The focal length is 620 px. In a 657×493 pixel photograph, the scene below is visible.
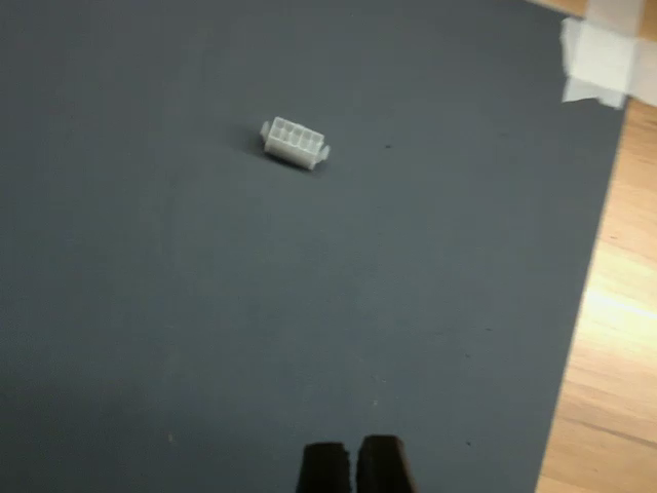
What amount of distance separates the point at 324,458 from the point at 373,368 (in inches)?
7.43

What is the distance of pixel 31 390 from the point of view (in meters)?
0.27

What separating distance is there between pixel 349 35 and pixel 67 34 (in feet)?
0.43

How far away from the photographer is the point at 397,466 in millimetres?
99

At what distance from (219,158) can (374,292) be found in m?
0.10

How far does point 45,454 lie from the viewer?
0.872 feet

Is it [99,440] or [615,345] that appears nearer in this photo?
[99,440]

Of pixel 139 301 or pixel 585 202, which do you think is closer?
pixel 139 301

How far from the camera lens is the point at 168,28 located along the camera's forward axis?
0.29 metres

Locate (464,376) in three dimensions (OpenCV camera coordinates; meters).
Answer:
(0.063, 0.060, 0.293)

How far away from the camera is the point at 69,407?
26.9 cm

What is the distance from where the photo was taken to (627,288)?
30.9 cm

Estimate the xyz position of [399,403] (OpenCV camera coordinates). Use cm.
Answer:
(3.2, 7.1, 28.8)

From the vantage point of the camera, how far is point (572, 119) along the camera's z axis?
31.6cm

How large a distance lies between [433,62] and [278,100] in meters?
0.08

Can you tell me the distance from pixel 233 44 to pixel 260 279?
11.2cm

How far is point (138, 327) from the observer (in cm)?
27.6

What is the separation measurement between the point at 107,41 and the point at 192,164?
0.07 metres

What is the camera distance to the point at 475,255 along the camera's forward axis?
30.0 centimetres

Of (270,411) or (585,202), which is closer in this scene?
(270,411)

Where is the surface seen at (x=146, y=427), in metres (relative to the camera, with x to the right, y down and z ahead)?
(-0.079, 0.078, 0.272)
